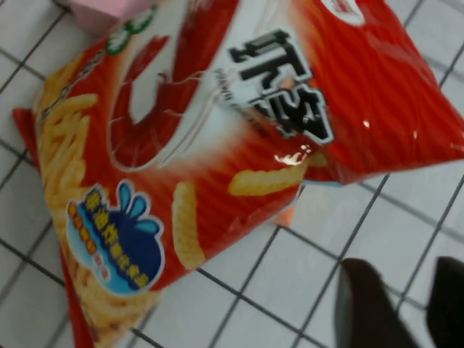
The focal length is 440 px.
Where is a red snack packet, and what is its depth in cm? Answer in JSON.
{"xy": [184, 130], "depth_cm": 19.0}
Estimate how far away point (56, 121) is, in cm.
24.0
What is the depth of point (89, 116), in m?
0.23
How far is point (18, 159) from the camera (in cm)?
29.7
